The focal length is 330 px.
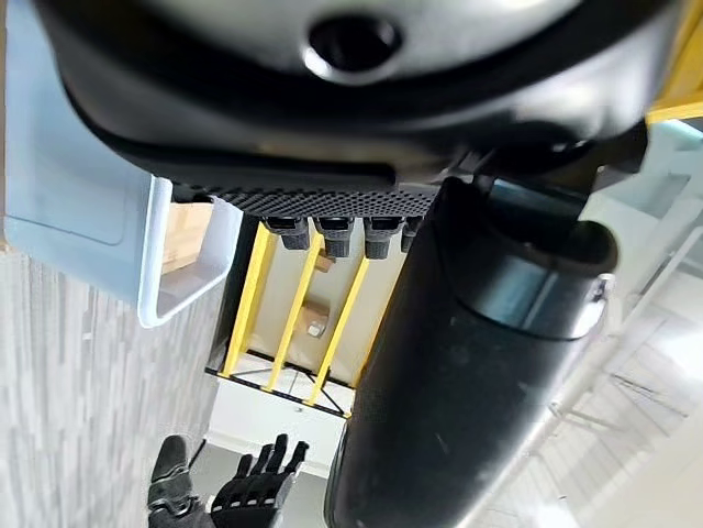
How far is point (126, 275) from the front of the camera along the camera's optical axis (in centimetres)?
61.2

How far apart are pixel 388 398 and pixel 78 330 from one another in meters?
1.46

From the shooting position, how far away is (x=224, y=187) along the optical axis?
0.07 metres

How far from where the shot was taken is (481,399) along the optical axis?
2.49 inches

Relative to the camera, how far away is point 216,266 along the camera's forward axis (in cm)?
97.3

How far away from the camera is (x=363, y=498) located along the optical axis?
8.2 centimetres

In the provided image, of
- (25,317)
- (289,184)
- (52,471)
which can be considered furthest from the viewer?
(52,471)

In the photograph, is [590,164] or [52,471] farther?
[52,471]

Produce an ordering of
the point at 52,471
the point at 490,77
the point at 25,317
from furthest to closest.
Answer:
1. the point at 52,471
2. the point at 25,317
3. the point at 490,77

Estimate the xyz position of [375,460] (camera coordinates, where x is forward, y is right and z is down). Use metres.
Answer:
(0.077, 0.002, 0.042)

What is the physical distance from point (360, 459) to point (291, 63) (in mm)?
81

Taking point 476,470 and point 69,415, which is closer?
point 476,470

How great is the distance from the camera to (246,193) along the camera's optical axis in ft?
0.24

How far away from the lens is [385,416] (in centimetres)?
7.2

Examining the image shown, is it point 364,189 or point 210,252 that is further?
point 210,252

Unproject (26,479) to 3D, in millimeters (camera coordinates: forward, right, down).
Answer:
(1077, -1129, 664)

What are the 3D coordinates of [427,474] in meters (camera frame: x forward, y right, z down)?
(0.072, 0.013, 0.042)

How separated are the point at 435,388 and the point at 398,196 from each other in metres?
0.05

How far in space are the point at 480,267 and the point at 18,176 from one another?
0.84 metres

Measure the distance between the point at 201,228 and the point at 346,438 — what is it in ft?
3.06

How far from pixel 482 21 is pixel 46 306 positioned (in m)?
1.34

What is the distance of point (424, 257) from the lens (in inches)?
2.46

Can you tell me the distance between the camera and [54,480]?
1.23 m
